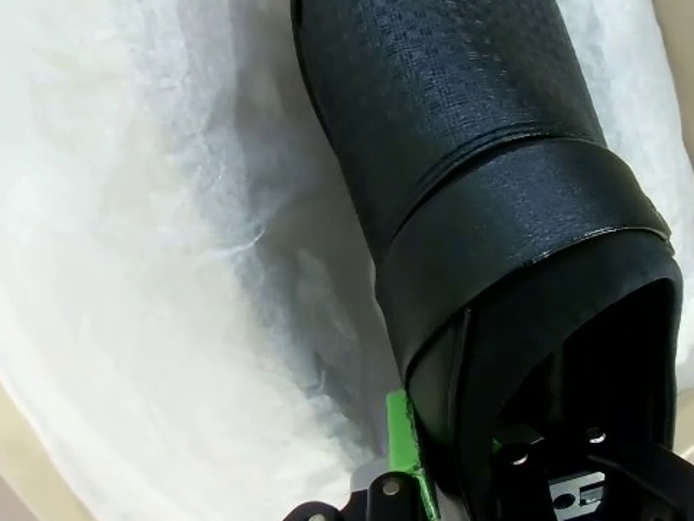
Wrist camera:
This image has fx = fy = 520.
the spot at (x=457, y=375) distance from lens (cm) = 10
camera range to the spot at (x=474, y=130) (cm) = 10
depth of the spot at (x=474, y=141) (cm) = 10
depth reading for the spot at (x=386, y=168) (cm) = 12
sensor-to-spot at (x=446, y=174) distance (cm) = 10
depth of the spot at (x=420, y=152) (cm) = 11
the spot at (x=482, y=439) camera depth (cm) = 10
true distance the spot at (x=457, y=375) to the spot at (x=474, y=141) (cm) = 5
